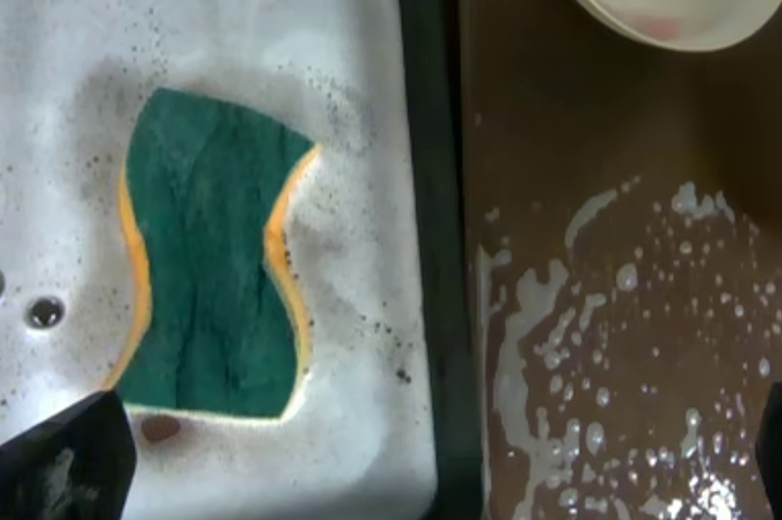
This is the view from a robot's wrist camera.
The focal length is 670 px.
For a person standing where the camera is and facing the same way, which hand, right or left, is nearer to the brown tray at pixel [654, 248]?
Answer:
Right.
After spinning the image half a turn, is the brown tray at pixel [654, 248] on the right-hand side?
Answer:
No.
After a vertical flip (top swapped with bottom), which half of the image would the sponge be in, left or right?
Answer:
Left.
